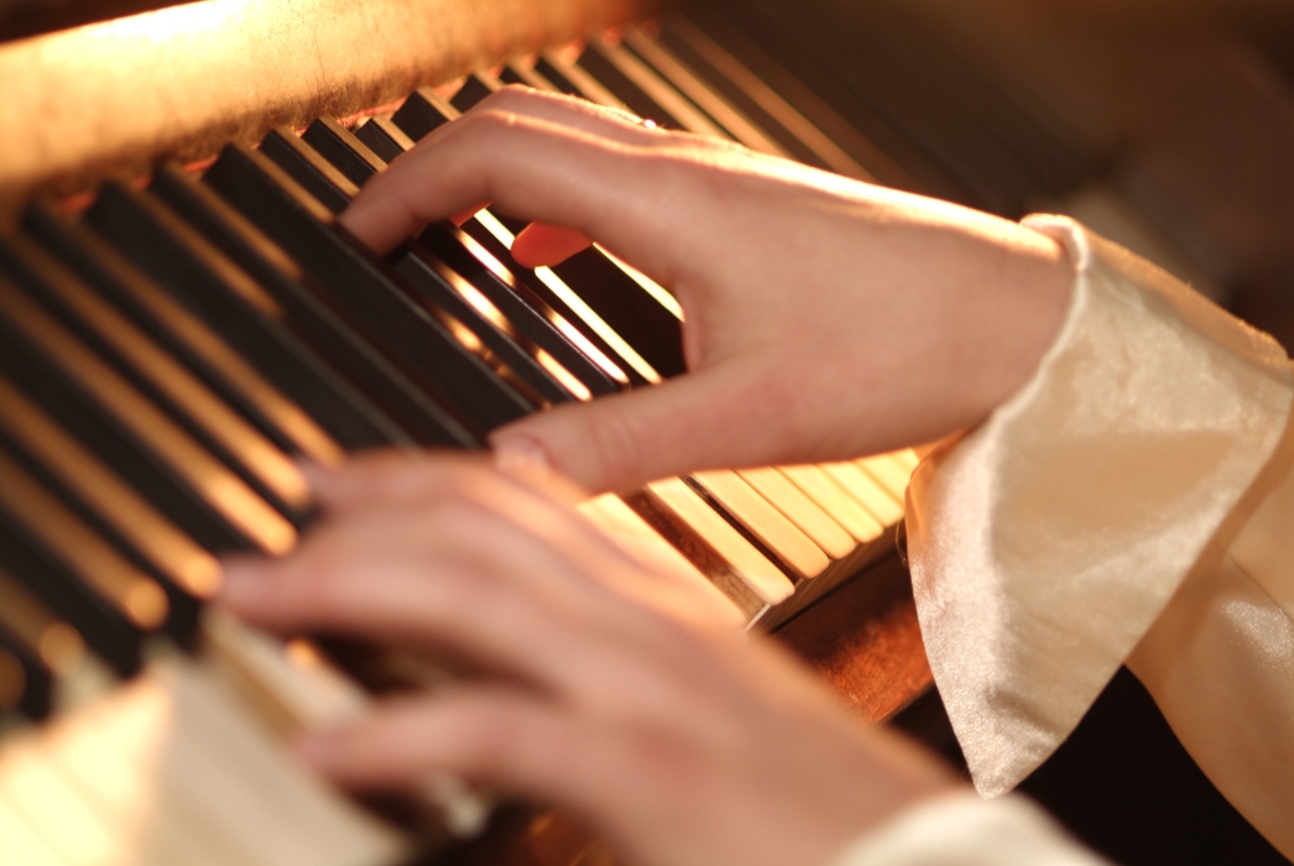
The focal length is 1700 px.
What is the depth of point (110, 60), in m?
0.346
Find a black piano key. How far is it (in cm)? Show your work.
Pixel: (213, 319)
Endpoints: (26, 217), (384, 437)
Size in pixels = √((384 - 26)² + (437 - 217)²) = 420 px
True size ≈ 8.0 cm
Distance = focal length · true size / size in pixels = 1700 · 8.0 / 420 = 32.4 cm
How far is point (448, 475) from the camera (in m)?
0.287
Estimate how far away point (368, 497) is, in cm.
29.1
